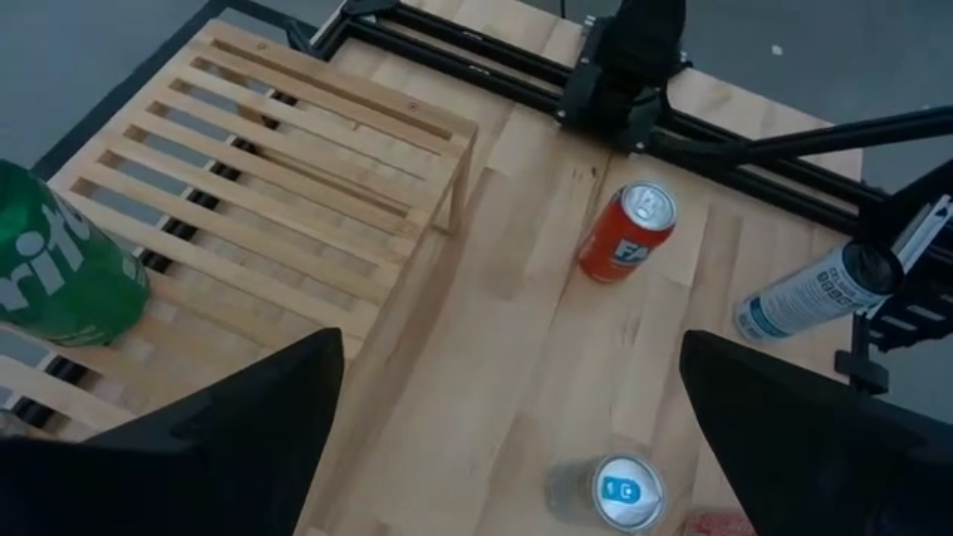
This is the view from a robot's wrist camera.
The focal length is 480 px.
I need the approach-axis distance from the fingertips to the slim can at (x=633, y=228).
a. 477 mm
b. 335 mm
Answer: b
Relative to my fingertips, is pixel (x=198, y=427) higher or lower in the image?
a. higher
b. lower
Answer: b
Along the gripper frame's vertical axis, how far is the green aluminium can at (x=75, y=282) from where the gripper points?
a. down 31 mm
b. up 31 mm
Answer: a
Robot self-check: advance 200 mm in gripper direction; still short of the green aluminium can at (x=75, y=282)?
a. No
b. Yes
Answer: a
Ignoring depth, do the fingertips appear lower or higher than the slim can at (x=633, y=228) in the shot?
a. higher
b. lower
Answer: b
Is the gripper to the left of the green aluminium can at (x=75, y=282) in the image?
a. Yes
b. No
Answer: b
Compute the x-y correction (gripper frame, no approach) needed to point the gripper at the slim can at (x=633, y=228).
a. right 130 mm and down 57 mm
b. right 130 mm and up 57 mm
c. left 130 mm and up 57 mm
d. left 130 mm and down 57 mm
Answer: a
